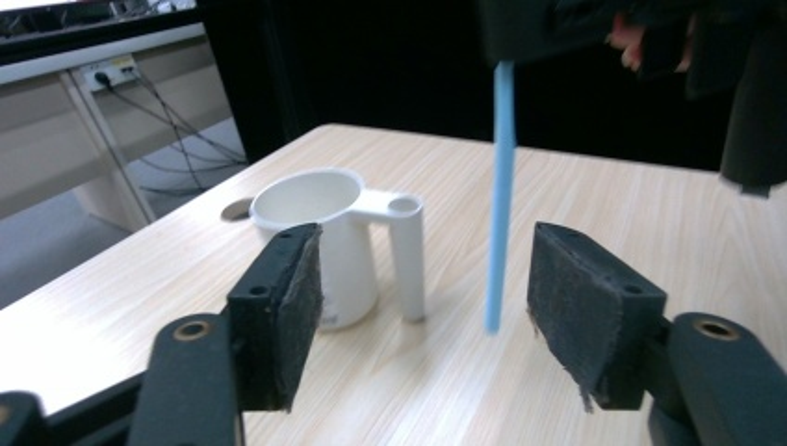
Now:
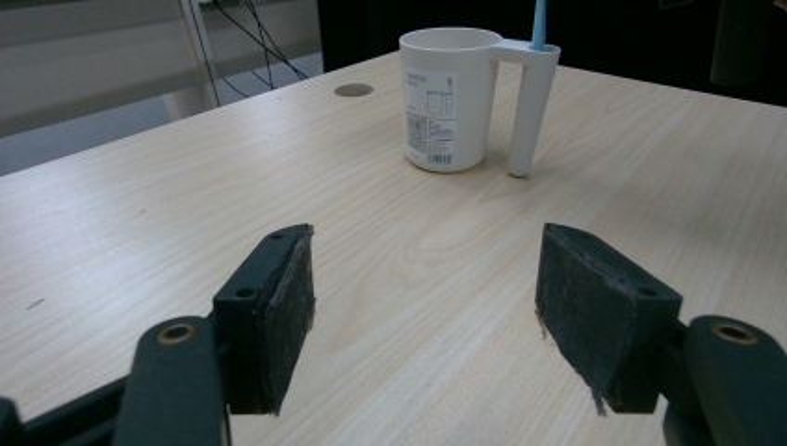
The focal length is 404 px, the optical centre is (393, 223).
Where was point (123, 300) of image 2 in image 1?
out of view
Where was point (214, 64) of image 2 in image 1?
[119, 149]
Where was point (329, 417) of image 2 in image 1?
out of view
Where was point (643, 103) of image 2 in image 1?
[538, 181]
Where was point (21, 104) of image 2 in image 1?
out of view
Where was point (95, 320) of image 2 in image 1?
out of view
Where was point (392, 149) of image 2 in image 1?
hidden
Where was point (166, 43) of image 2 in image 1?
[58, 139]
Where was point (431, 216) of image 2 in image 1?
[319, 405]
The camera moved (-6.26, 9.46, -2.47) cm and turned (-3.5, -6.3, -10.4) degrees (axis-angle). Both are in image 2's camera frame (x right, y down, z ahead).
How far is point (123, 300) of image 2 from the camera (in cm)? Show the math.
In image 1: out of view, so can't triangulate
Depth by eye ≈ 22.7 cm
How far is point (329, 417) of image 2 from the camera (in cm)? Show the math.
In image 1: out of view, so can't triangulate
Depth by eye ≈ 17.1 cm
